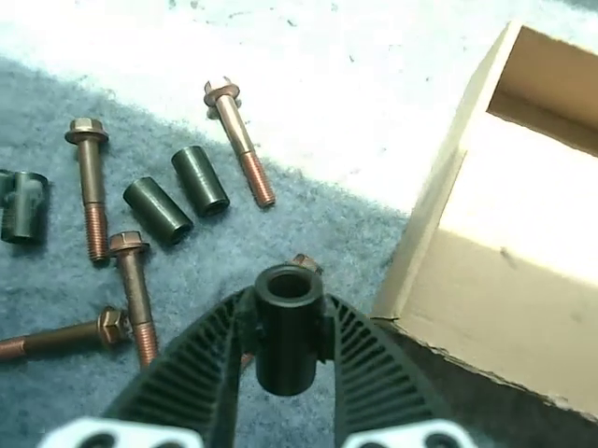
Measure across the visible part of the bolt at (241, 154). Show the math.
Physical size ≈ 6.9 cm
Edge pixels: (216, 79), (258, 204)
Size in pixels = √((258 - 216)² + (204 - 79)²) = 132 px
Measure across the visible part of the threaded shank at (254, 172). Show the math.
Physical size ≈ 3.1 cm
Edge pixels: (246, 152), (268, 206)
Size in pixels = √((268 - 246)² + (206 - 152)²) = 58 px
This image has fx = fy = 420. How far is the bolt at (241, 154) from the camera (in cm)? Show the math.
Depth = focal length · physical size / size in pixels = 420 · 6.9 / 132 = 22.0 cm
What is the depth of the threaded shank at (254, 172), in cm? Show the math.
Depth = focal length · physical size / size in pixels = 420 · 3.1 / 58 = 22.4 cm
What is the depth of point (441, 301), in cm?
21.0
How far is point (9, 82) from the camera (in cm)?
23.7
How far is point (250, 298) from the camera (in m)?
0.114
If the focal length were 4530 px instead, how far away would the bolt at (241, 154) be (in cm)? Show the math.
Depth = focal length · physical size / size in pixels = 4530 · 6.9 / 132 = 236.8 cm
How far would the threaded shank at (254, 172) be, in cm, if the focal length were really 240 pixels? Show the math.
Depth = focal length · physical size / size in pixels = 240 · 3.1 / 58 = 12.8 cm
